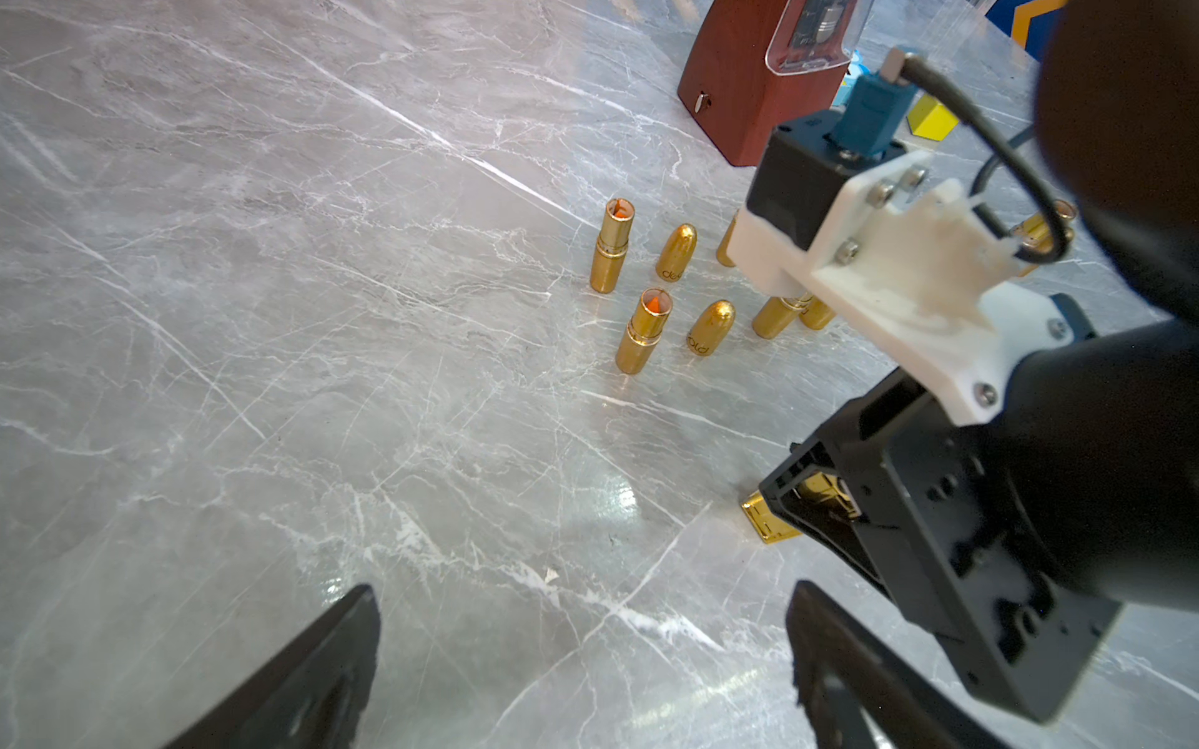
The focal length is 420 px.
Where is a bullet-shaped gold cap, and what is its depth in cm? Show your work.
Position in the image: (714, 323)
Edges: (694, 353), (728, 301)
Span in pixels = √((728 − 694)² + (353 − 301)²) = 62 px
True span ≈ 3.8 cm
Depth = focal length × true span ÷ span in pixels = 420 × 3.8 ÷ 62 = 25.7 cm
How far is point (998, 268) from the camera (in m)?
0.11
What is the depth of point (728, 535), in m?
0.22
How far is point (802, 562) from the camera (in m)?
0.22
